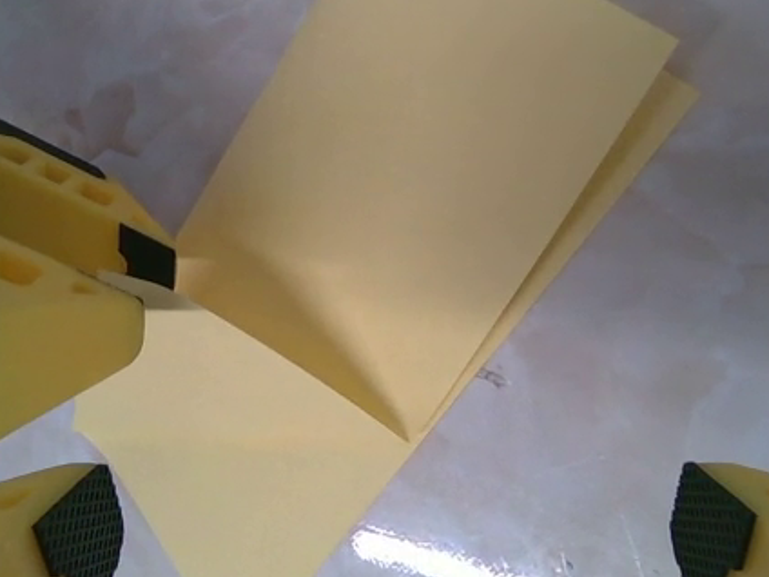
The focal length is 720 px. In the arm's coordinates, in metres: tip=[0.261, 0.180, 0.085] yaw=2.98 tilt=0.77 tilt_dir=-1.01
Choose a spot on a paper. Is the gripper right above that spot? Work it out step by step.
Paper: pixel (436, 144)
Where the gripper would land: (582, 418)
Offset right in the picture ≈ -0.035 m
Offset up in the picture ≈ 0.065 m
Picture right, in the arm's axes = (cos(yaw), sin(yaw)) = (cos(2.98), sin(2.98)) = (-0.987, 0.161)
Picture up, in the arm's axes = (-sin(yaw), cos(yaw)) = (-0.161, -0.987)
Move = offset right × picture right + offset up × picture up = -0.035 × (-0.987, 0.161) + 0.065 × (-0.161, -0.987) = (0.024, -0.070) m
Target = tip + move = (0.261, 0.180) + (0.024, -0.070) = (0.285, 0.110) m
Distance to move = √(0.024² + (-0.070)²) = 0.074 m
Lined up (within 0.02 m)? 0.074 ≥ 0.02, so no
